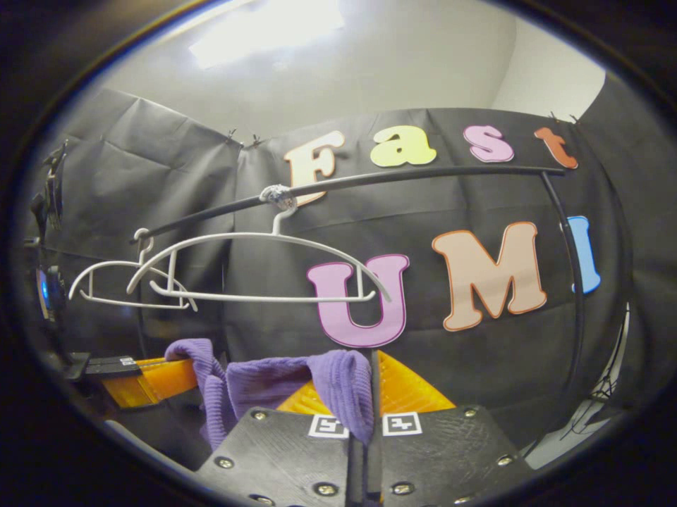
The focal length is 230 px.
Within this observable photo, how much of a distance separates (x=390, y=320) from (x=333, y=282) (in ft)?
0.680

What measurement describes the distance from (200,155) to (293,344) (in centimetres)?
88.2

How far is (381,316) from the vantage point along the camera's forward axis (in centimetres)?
59.2

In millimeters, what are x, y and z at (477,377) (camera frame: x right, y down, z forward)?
(376, 393, 449)

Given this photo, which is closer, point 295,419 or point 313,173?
point 295,419

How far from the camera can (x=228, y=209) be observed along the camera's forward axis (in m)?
0.344

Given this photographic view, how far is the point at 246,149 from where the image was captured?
1006 millimetres

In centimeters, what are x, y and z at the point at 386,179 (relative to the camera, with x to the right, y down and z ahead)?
(6.9, -12.6, 31.2)

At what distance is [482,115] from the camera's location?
671 millimetres

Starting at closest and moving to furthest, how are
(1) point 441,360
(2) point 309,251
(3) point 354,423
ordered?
(3) point 354,423, (1) point 441,360, (2) point 309,251

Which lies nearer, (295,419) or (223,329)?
(295,419)

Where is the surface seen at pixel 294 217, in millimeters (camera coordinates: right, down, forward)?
(-154, -142, 764)

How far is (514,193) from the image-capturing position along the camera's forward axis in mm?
543

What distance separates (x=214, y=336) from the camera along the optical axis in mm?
609

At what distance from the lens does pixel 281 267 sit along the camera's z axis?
0.705m

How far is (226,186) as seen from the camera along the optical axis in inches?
32.59

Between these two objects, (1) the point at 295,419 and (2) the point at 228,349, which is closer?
(1) the point at 295,419

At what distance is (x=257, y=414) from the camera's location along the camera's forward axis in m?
0.063

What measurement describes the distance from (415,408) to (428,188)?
0.693 meters

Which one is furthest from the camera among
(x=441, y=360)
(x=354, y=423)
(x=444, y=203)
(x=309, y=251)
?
(x=309, y=251)

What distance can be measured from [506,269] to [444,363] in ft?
1.133

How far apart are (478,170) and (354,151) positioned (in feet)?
1.953

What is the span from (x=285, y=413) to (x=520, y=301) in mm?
668
